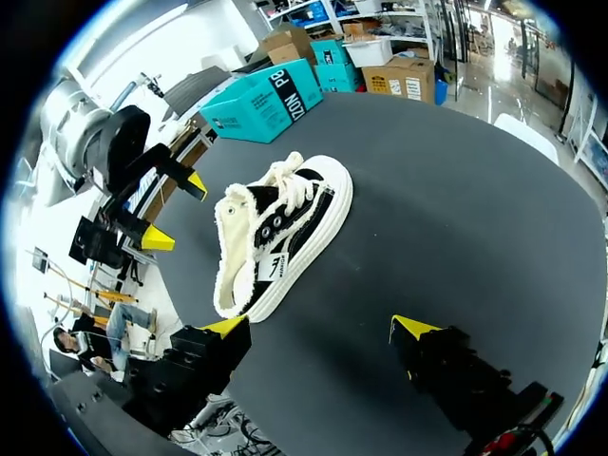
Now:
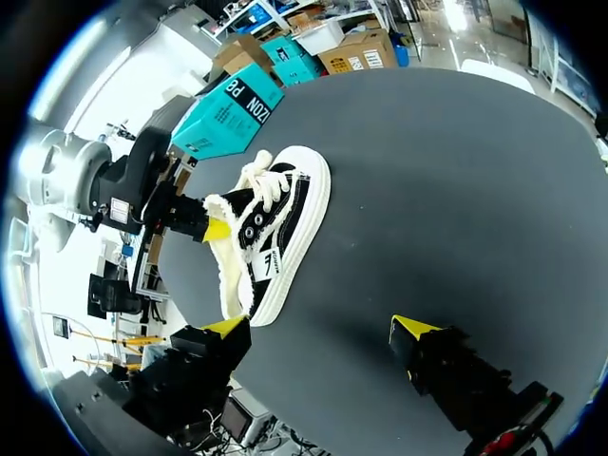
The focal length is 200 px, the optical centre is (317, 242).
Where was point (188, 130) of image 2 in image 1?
[220, 105]
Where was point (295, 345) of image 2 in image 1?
[279, 348]
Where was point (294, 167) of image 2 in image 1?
[321, 178]
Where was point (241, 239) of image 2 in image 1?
[257, 237]
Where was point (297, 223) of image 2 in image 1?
[312, 234]
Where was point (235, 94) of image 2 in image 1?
[277, 84]
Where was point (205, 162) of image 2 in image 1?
[226, 142]
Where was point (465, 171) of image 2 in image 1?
[477, 226]
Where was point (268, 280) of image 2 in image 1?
[269, 282]
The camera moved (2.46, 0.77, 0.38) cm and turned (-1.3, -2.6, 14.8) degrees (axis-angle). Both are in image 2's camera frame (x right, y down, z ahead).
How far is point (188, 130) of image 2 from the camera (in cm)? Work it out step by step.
In image 1: (220, 105)
Lens distortion: too large to triangulate
Depth ≈ 37.9 cm
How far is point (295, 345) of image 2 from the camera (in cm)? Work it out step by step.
In image 1: (279, 348)
Lens distortion: too large to triangulate
Depth ≈ 22.4 cm
